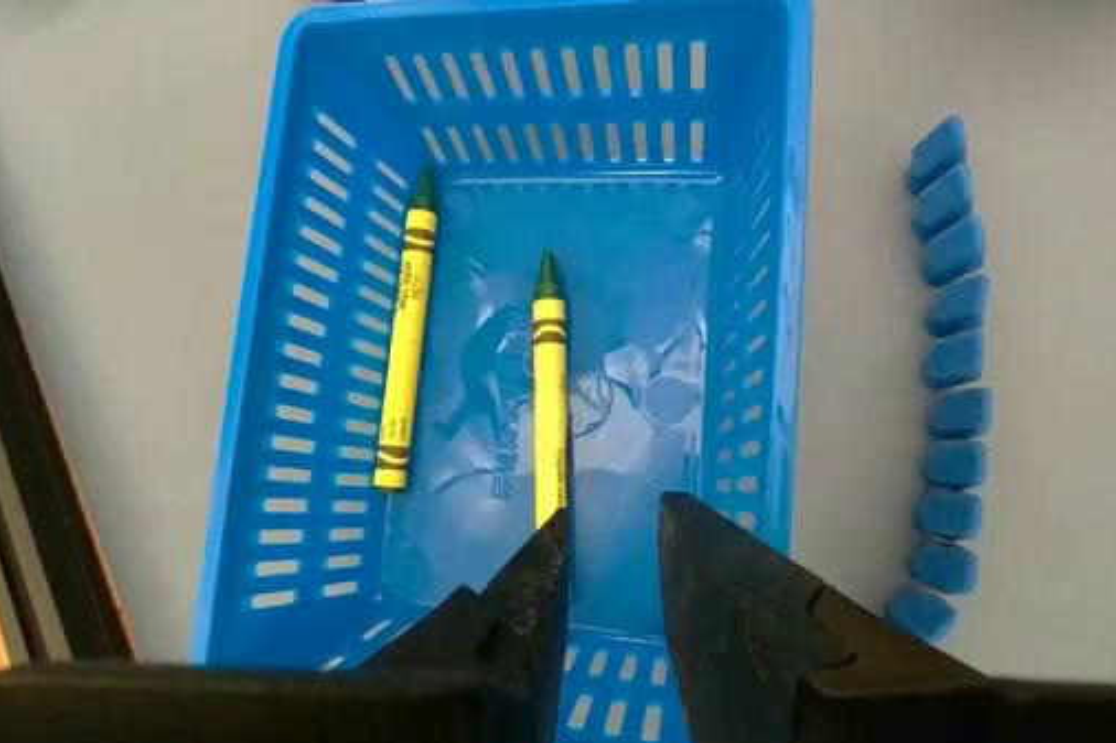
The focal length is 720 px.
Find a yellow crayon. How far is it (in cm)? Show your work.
Pixel: (422, 221)
Edge pixels: (389, 488), (427, 166)
Size in pixels = √((427 - 389)² + (488 - 166)²) = 324 px
Real size ≈ 9.0 cm
Distance = focal length × real size / size in pixels = 720 × 9.0 / 324 = 20.0 cm
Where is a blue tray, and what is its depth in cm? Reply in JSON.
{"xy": [603, 117], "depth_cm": 17.4}
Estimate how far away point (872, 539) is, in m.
0.172
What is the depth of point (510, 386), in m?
0.195
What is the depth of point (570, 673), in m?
0.161
